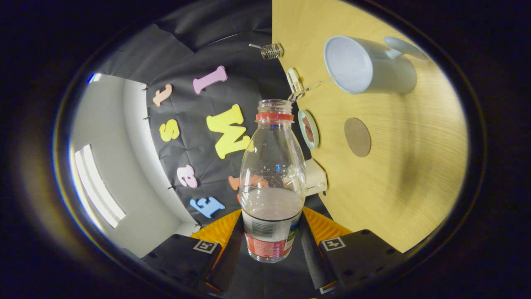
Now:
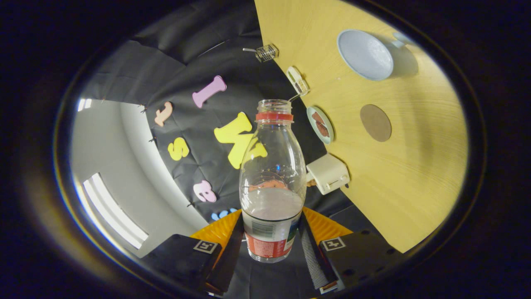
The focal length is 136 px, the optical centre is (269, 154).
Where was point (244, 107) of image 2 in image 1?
[240, 100]
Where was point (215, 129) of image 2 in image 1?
[208, 117]
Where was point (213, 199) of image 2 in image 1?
[194, 185]
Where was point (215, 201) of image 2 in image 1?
[196, 187]
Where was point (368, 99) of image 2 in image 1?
[354, 112]
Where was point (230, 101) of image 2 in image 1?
[227, 92]
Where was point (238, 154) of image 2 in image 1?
[225, 144]
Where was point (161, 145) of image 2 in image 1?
[154, 125]
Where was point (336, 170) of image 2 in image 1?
[316, 176]
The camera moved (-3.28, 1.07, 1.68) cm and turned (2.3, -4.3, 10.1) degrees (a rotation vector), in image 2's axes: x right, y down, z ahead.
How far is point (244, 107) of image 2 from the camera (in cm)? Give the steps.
Match in image 1: (240, 100)
Lens distortion: too large to triangulate
Depth ≈ 75.7 cm
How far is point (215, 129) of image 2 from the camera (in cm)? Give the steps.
Match in image 1: (208, 117)
Lens distortion: too large to triangulate
Depth ≈ 82.6 cm
